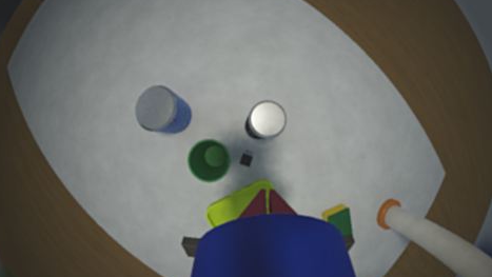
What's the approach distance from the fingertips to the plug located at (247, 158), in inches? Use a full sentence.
The forward distance from the fingertips along the tool axis to the plug located at (247, 158) is 8.6 inches.
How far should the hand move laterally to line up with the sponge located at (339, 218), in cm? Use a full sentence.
Seen from the wrist camera, the sponge located at (339, 218) is offset from the fingertips by 17.9 centimeters right.
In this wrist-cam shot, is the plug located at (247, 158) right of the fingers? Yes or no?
no
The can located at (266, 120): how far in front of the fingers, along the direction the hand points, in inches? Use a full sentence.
Counting only the direction the gripper points, the can located at (266, 120) is ahead of the jaw tips by 5.5 inches.
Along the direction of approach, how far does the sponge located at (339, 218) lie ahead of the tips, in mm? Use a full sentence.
Projected onto the approach axis, the distance from the fingertips to the sponge located at (339, 218) comes to 150 millimeters.
